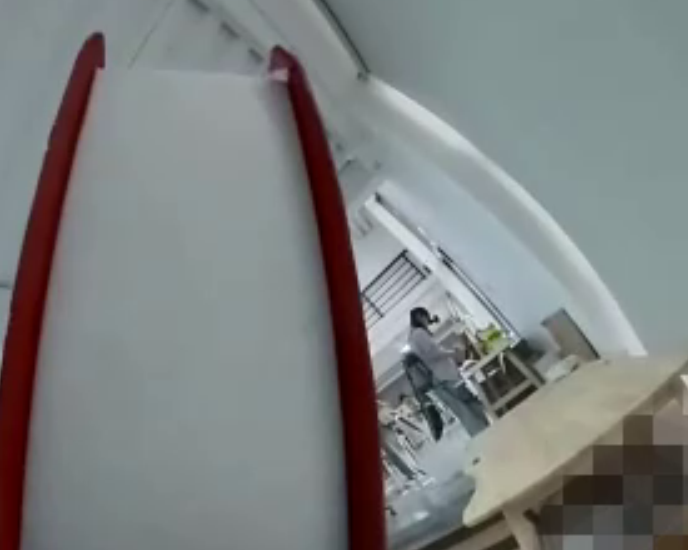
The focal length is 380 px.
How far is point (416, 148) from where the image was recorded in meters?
2.200

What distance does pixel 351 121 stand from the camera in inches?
106.73

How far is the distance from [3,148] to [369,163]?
257.8 centimetres

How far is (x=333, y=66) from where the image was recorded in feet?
7.152

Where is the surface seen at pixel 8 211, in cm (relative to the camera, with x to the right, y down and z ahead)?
(-156.4, -45.2, 145.3)

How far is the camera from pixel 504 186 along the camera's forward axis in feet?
6.549

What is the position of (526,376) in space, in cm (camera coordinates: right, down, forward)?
(141.9, 67.6, 298.7)

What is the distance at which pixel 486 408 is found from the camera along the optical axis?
2980mm

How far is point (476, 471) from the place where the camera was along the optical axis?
1.408 metres

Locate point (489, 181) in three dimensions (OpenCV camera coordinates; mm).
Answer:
(705, -462, 2026)

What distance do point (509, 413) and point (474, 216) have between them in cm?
108.2

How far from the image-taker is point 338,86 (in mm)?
2356

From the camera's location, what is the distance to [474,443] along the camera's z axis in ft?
6.510

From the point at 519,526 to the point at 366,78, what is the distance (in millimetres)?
2267

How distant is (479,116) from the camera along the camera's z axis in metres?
1.752
